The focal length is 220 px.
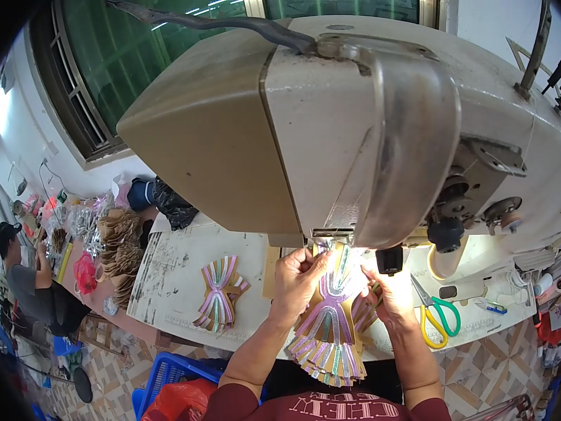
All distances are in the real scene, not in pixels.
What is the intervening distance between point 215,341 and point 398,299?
37.7 centimetres

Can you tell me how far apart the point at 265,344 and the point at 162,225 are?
510mm

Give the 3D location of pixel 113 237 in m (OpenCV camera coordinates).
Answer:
(-0.615, 0.096, 0.609)

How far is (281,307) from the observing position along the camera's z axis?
10.03 inches

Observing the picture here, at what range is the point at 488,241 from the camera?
0.204 meters

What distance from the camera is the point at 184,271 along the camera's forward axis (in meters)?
0.508

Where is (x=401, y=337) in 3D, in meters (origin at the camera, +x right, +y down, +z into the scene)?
(0.174, 0.186, 0.238)

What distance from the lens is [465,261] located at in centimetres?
26.7

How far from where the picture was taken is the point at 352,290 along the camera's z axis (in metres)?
0.257

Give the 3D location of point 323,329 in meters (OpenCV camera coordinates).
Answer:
(0.059, 0.169, 0.268)

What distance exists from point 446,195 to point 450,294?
1.490 ft

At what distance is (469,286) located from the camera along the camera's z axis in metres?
0.334

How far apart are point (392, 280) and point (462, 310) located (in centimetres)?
30.0

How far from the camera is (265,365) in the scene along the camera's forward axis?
0.285 m

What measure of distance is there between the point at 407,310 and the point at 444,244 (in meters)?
0.196

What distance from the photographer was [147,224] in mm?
712

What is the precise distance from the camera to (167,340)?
0.512m
